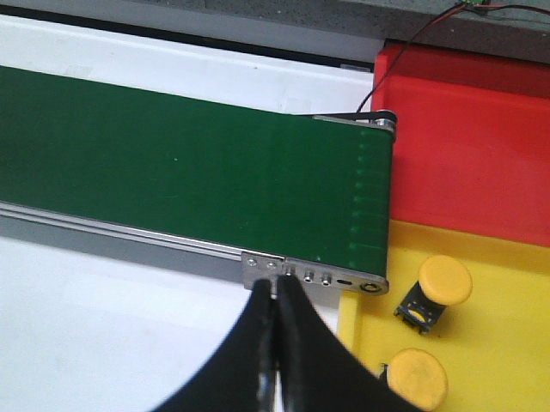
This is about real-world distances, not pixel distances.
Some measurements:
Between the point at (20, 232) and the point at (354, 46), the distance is 43cm.
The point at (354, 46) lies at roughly 53cm from the camera.
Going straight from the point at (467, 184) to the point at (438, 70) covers 16cm.
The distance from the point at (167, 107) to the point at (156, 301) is 18cm.
